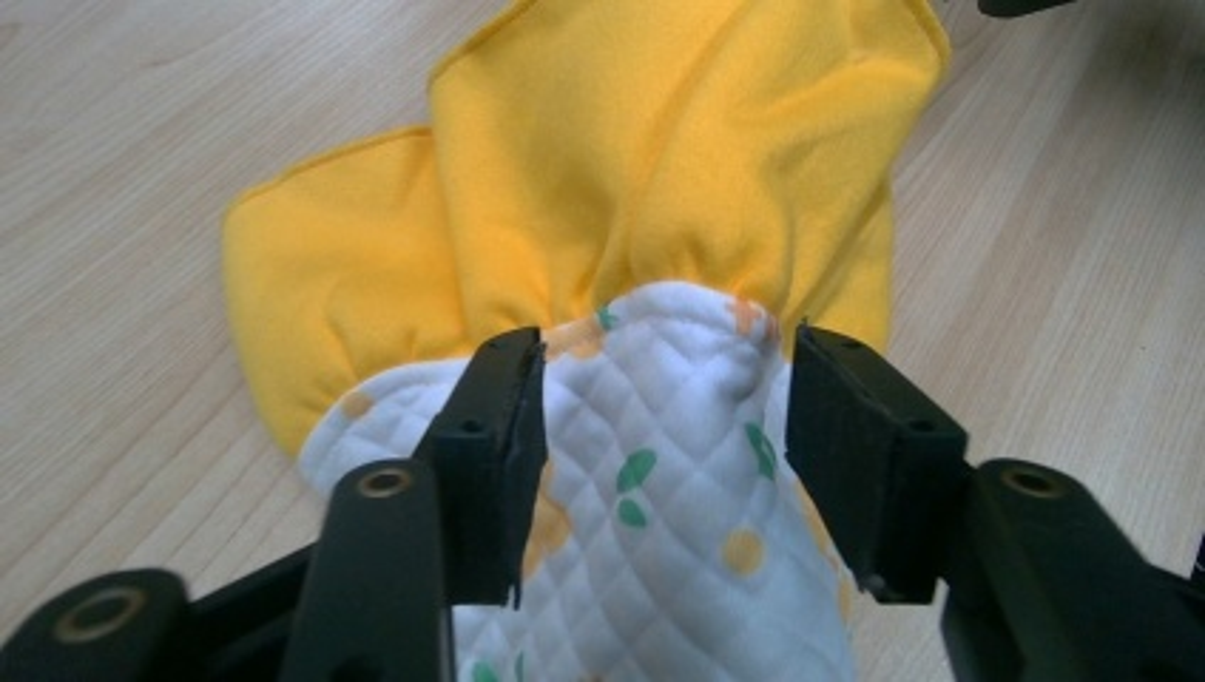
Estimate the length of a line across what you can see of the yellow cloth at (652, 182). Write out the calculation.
True size ≈ 18.5 cm
Edges: (226, 261), (905, 136)
Size in the image = √((905 − 226)² + (261 − 136)²) = 690 px
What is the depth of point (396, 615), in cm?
5.0
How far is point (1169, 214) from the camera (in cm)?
21.4
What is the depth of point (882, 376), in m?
0.084
